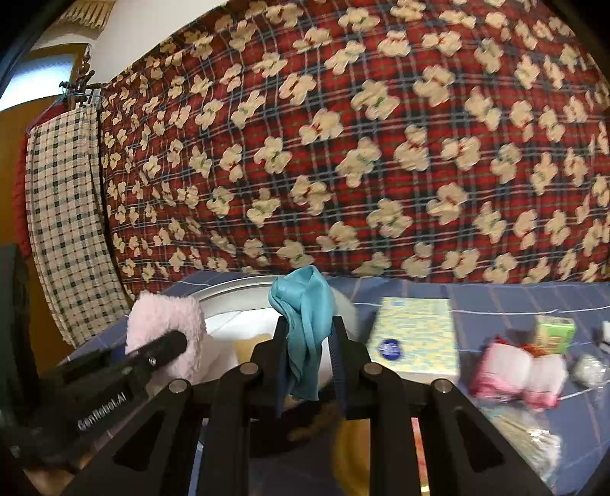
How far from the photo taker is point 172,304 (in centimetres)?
15.3

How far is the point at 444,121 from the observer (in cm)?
28.1

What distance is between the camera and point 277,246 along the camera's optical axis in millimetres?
484

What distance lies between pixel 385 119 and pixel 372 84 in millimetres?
68

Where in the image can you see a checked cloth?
(65,214)

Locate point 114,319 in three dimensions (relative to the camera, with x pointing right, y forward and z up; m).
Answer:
(-0.822, 0.726, -0.240)

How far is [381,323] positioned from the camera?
24.3 centimetres

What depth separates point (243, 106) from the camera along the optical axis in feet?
1.23

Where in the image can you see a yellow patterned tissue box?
(416, 340)

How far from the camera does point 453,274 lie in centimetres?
39.5

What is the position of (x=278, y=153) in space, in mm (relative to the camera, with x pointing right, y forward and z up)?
(-53, 390, 199)

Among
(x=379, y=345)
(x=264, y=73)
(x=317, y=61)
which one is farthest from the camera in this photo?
(x=264, y=73)

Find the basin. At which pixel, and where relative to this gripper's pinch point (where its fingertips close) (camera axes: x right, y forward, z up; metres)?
(229, 294), offset (-0.129, 0.238, -0.015)

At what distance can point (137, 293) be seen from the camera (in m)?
0.75

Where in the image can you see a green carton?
(555, 332)

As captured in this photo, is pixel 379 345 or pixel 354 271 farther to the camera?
pixel 354 271

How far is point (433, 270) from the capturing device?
407 mm

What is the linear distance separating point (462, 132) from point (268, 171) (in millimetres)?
355

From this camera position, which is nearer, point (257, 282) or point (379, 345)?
point (379, 345)

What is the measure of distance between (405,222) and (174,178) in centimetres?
54.2

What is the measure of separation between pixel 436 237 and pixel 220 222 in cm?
45.0

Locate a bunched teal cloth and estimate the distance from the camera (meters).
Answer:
(305, 305), 0.109 meters
